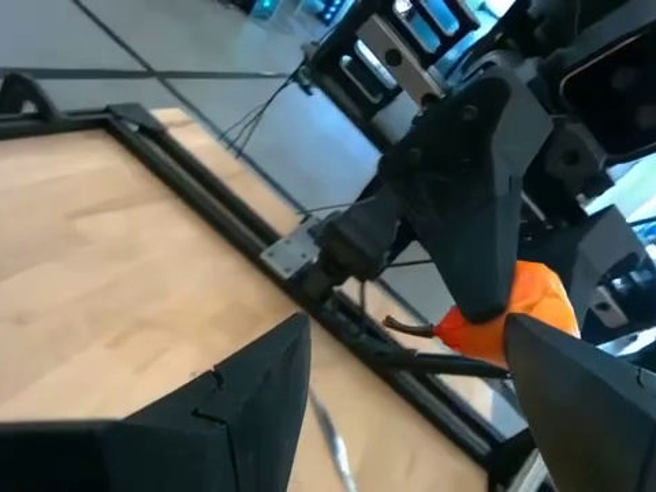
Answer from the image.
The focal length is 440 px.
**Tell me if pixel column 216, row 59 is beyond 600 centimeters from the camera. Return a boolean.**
false

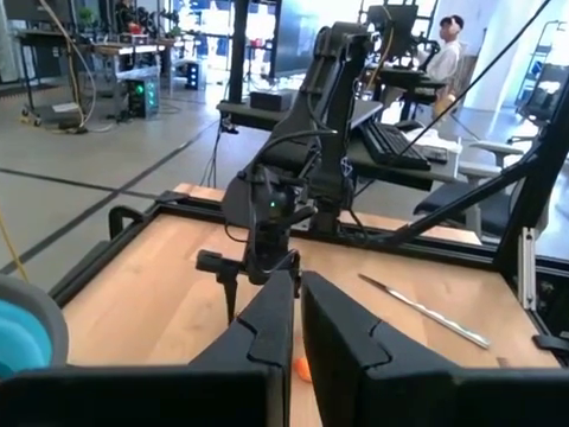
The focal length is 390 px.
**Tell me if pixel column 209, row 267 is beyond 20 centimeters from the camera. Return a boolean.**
true

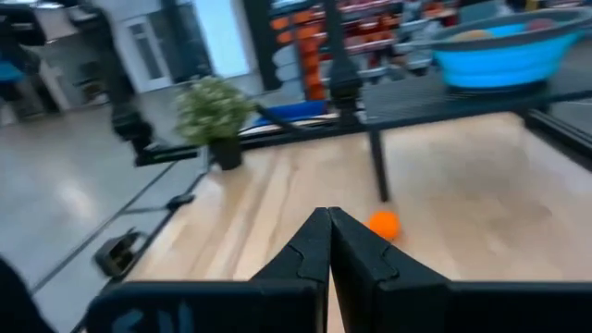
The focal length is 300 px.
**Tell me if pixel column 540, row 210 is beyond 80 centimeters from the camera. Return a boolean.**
false

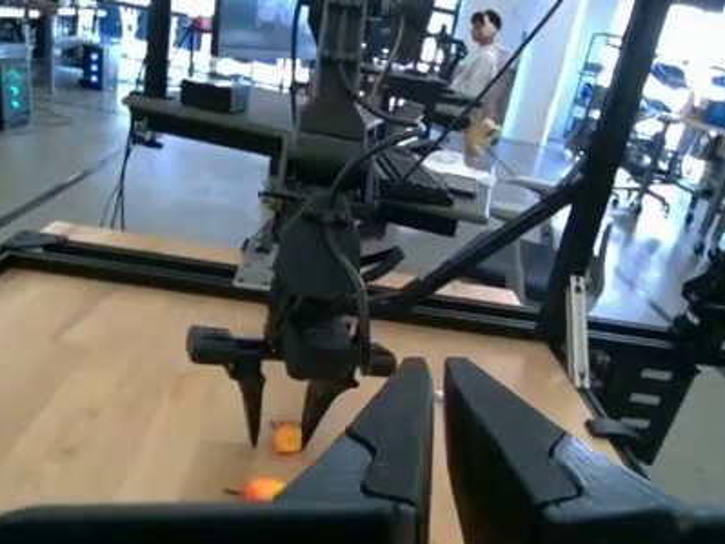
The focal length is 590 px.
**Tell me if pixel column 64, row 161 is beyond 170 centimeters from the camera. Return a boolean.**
true

